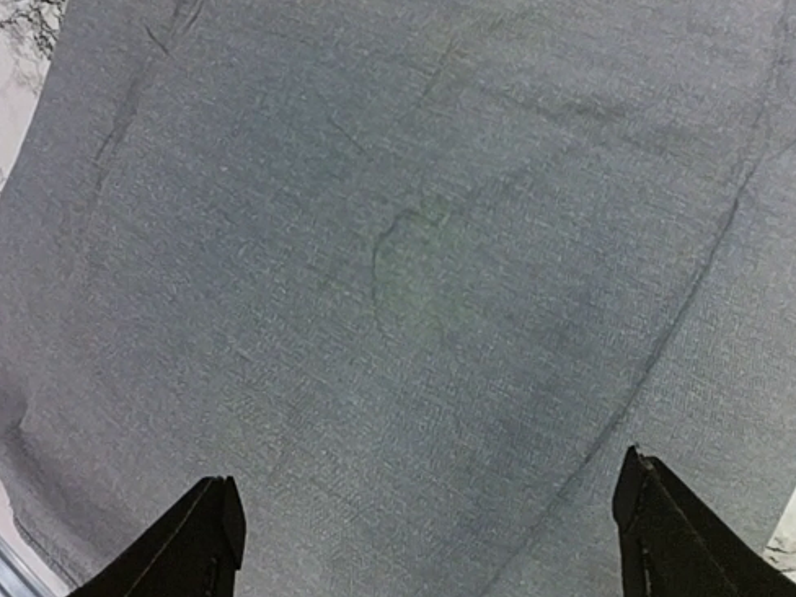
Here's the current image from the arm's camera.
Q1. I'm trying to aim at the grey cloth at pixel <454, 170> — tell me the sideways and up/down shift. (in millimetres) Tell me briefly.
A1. Move 16 millimeters right and 13 millimeters up to align with the grey cloth at pixel <454, 170>.

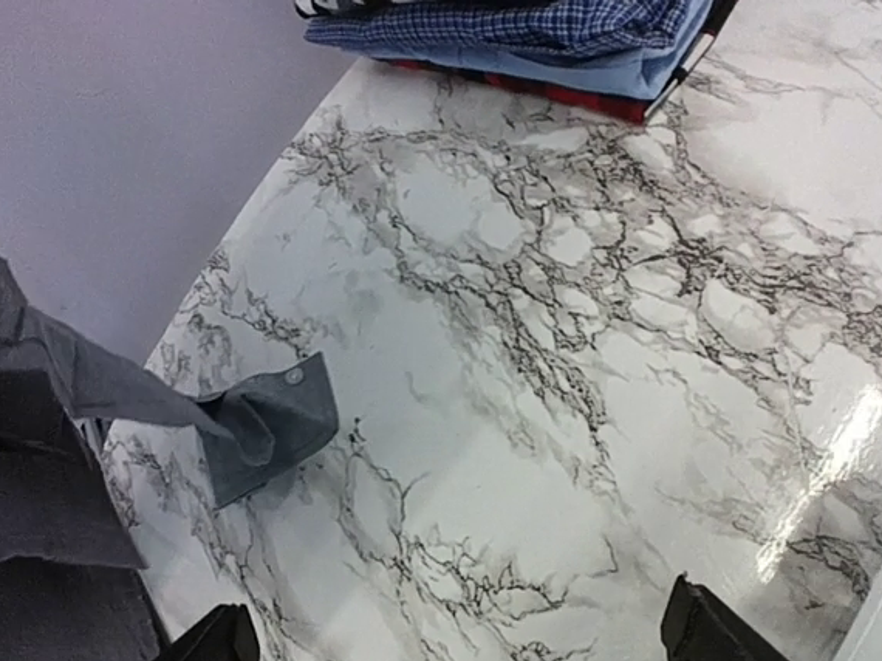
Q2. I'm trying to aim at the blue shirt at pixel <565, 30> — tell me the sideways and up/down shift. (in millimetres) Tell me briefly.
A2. Move 57 millimeters right and 137 millimeters up to align with the blue shirt at pixel <565, 30>.

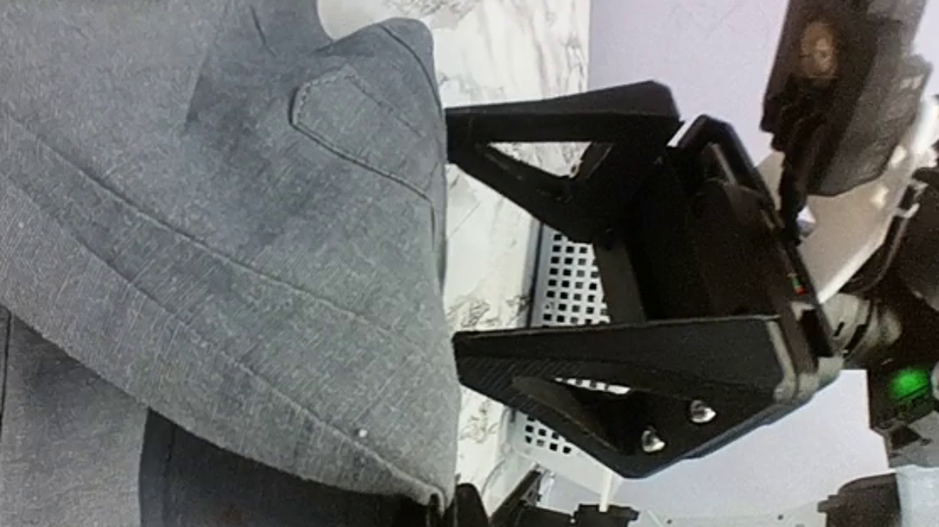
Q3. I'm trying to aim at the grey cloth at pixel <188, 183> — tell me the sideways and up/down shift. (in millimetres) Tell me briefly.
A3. Move 56 millimeters left and 44 millimeters up to align with the grey cloth at pixel <188, 183>.

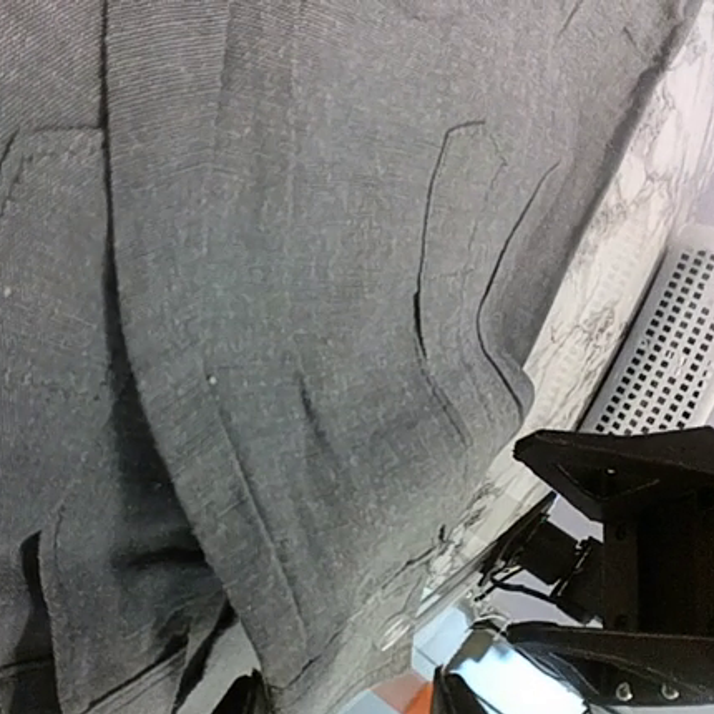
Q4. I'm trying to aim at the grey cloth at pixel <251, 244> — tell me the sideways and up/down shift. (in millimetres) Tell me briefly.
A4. Move 15 millimeters left and 76 millimeters up to align with the grey cloth at pixel <251, 244>.

